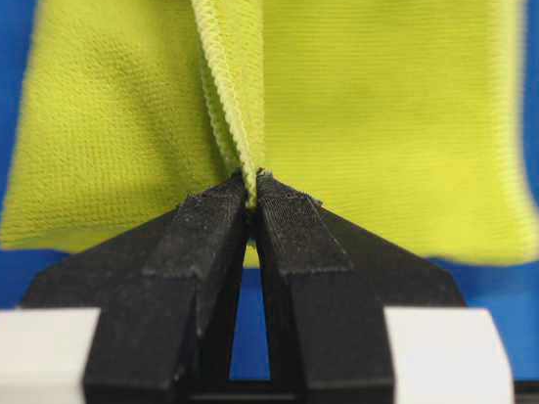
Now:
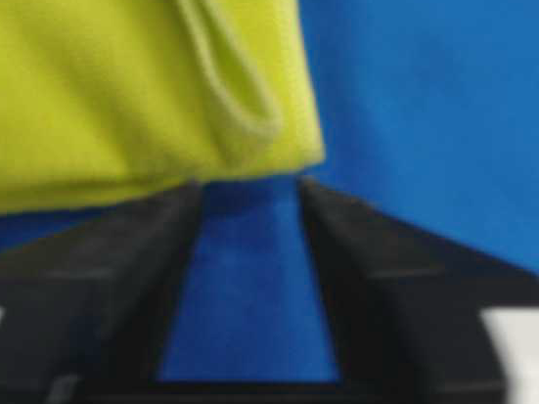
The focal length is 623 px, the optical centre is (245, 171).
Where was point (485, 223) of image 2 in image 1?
out of view
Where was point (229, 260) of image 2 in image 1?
hidden
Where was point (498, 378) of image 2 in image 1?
on the gripper
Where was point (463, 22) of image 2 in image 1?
out of view
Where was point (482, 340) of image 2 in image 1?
on the gripper
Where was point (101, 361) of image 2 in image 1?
on the gripper
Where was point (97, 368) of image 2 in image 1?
on the gripper
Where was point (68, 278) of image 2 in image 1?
on the gripper
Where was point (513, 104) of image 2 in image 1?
out of view
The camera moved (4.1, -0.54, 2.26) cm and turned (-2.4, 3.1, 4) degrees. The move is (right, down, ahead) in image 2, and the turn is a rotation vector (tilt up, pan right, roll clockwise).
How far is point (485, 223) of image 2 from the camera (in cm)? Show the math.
Match in image 1: out of view, so can't triangulate
Depth ~ 16.5 cm
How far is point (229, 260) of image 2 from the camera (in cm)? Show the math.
Match in image 1: hidden, so can't triangulate
Depth ~ 16.9 cm
